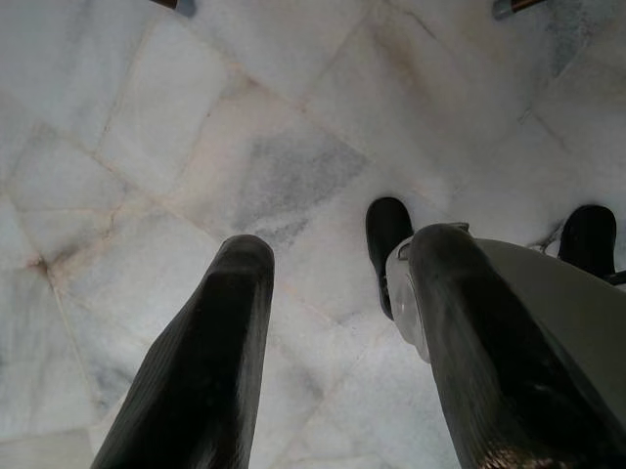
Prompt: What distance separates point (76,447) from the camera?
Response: It's 29 in away.

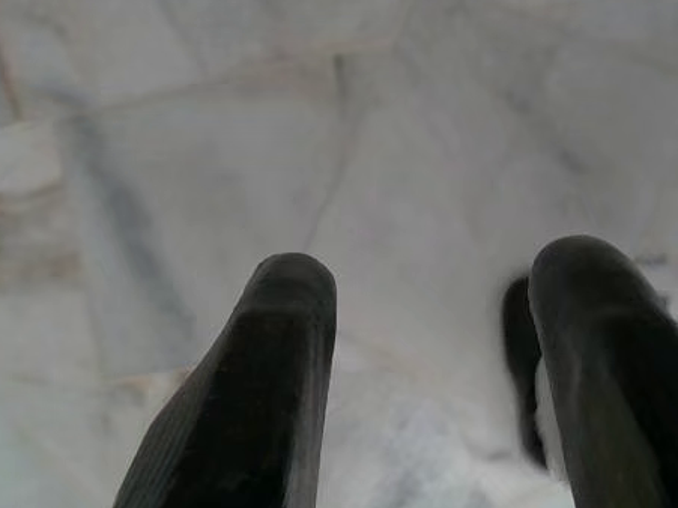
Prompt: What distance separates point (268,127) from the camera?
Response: It's 26 in away.

